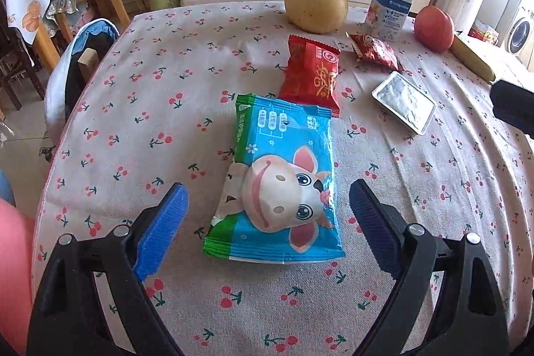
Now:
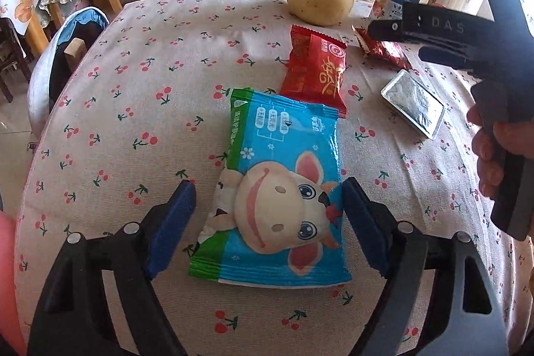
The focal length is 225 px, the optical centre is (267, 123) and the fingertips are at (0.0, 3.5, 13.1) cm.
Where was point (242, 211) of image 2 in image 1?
[248, 196]
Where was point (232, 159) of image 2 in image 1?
[239, 154]
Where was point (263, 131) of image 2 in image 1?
[265, 129]
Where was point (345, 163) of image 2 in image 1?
[338, 157]
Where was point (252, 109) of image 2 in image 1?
[254, 112]
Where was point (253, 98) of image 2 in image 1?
[255, 103]
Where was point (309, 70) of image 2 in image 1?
[305, 75]
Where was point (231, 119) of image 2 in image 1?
[237, 121]
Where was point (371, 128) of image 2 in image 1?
[363, 125]
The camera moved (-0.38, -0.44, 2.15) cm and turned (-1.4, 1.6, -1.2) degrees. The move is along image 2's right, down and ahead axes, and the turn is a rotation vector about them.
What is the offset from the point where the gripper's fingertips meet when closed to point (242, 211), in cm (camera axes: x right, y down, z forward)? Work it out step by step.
Same point in image 1: (248, 196)
Lens distortion: too large to triangulate
Depth by eye ≈ 9.8 cm
Right of the camera ≈ -1.2 cm
Down from the camera ≈ 4.1 cm
Offset = (right, down, depth) − fingertips = (-1.2, 4.1, 9.8) − (0.0, 3.5, 13.1) = (-1.2, 0.6, -3.3) cm
Between the fingers? maybe
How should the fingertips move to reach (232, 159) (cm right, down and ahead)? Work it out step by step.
Same point in image 1: (239, 154)
Lens distortion: too large to triangulate
Depth by eye ≈ 11.5 cm
Right of the camera = (x − centre x) × depth / focal length = (232 − 267) × 11.5 / 225 = -1.8 cm
Down from the camera = (y − centre y) × depth / focal length = (159 − 123) × 11.5 / 225 = 1.8 cm
Offset = (right, down, depth) − fingertips = (-1.8, 1.8, 11.5) − (0.0, 3.5, 13.1) = (-1.8, -1.7, -1.6) cm
Between the fingers? no
